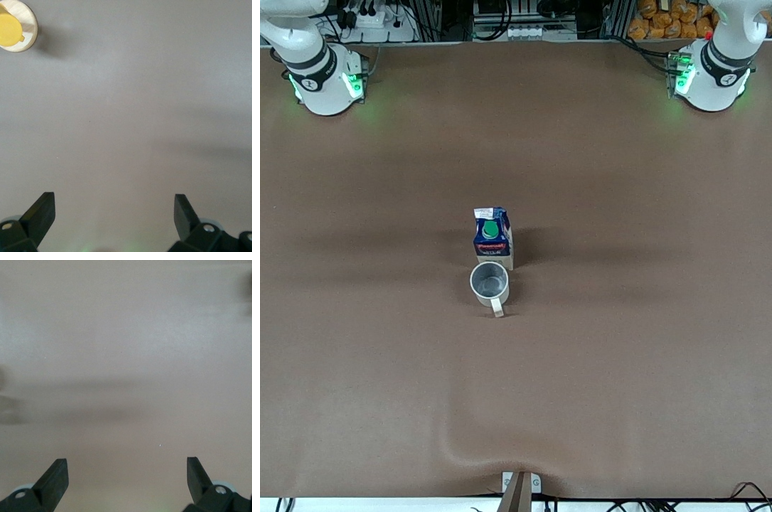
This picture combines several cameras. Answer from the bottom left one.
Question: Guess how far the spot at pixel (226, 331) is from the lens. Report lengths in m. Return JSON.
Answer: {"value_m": 0.559}

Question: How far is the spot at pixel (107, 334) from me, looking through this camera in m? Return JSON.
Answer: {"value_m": 0.595}

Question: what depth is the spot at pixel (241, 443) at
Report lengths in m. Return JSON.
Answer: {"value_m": 0.607}

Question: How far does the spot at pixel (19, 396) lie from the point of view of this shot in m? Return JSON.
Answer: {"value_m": 0.654}

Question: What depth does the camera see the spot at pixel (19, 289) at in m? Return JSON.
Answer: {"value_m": 0.600}

